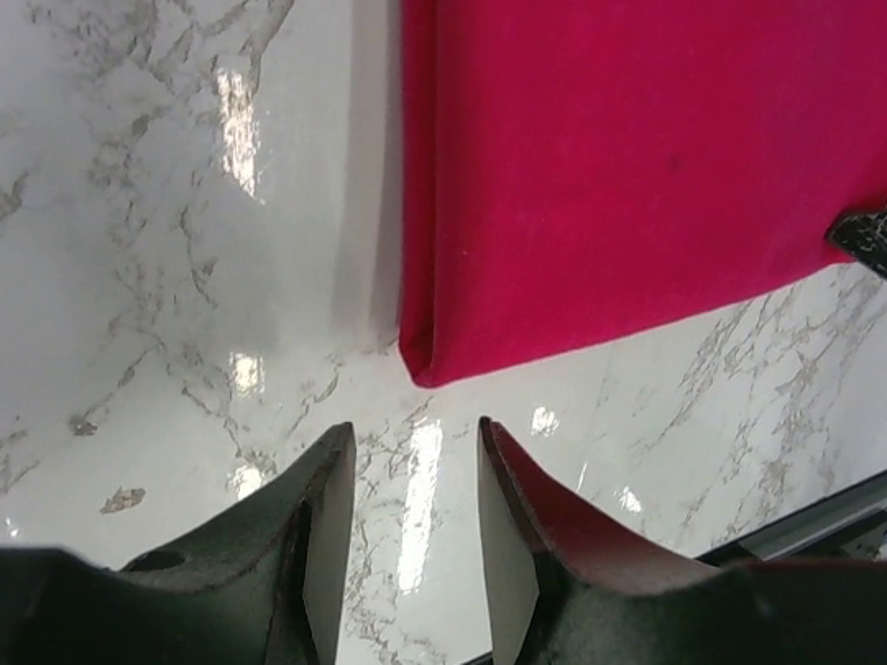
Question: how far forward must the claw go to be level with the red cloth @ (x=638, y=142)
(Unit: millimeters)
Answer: The red cloth @ (x=638, y=142): 78 millimeters.

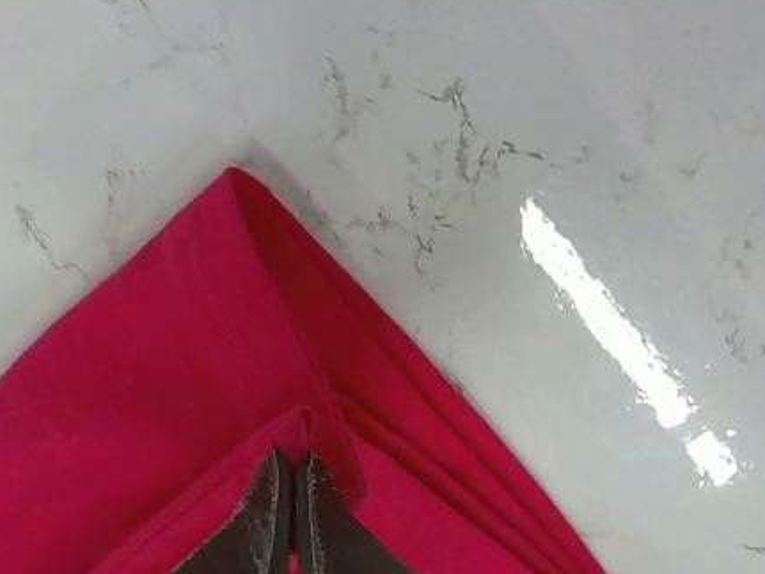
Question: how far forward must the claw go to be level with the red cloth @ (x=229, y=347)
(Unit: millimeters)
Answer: The red cloth @ (x=229, y=347): 47 millimeters.

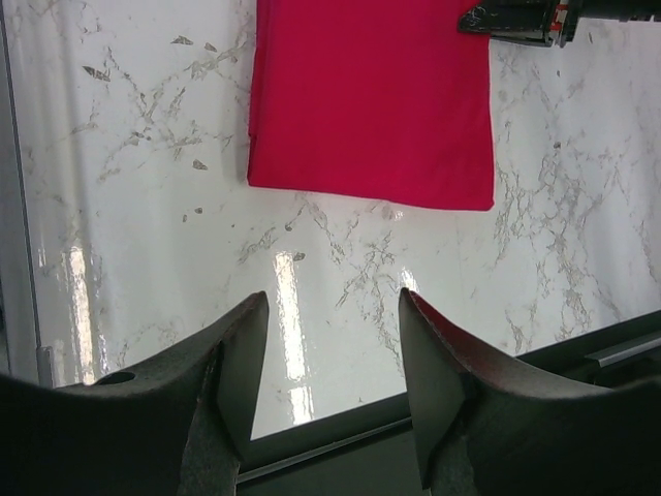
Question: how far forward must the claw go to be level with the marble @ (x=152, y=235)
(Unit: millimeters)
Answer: The marble @ (x=152, y=235): 111 millimeters.

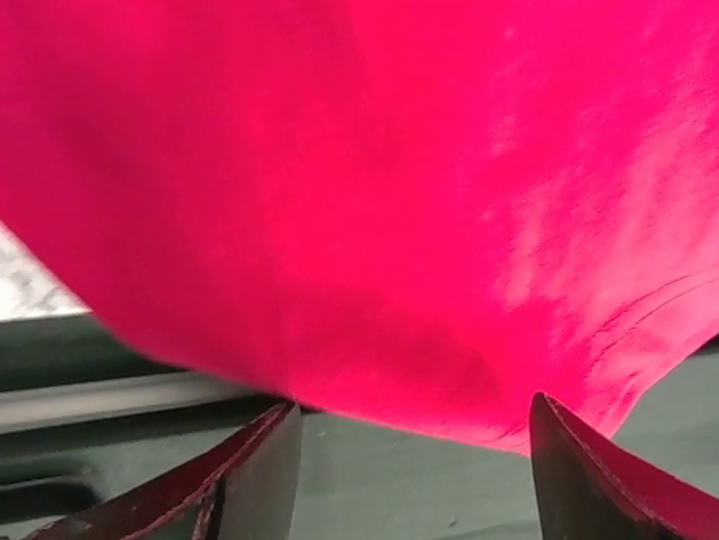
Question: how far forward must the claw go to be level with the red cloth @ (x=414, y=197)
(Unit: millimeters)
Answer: The red cloth @ (x=414, y=197): 21 millimeters.

